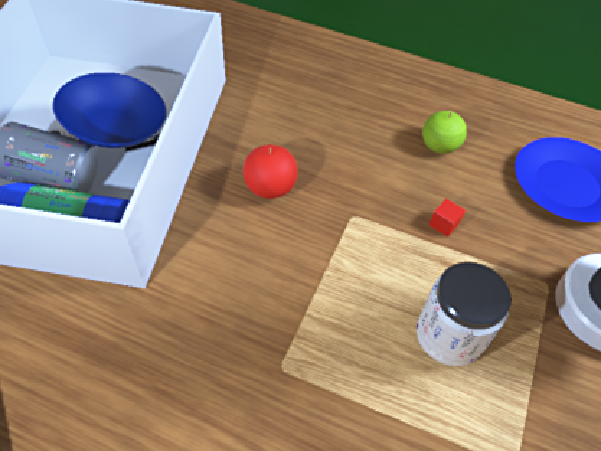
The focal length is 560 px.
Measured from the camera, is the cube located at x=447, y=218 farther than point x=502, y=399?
Yes.
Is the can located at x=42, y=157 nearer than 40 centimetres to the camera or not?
No.
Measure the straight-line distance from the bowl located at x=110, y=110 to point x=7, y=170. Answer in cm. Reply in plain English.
They're about 15.8 centimetres apart.
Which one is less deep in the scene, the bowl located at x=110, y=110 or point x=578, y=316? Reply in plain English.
The nearer one is point x=578, y=316.
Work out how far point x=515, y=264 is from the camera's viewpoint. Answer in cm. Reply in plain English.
About 72.0 centimetres.
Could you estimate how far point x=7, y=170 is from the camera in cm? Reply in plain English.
It's roughly 70.3 centimetres from the lens.
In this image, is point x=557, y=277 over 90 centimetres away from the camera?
No.
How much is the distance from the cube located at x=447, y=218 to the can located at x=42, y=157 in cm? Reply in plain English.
51.6 centimetres
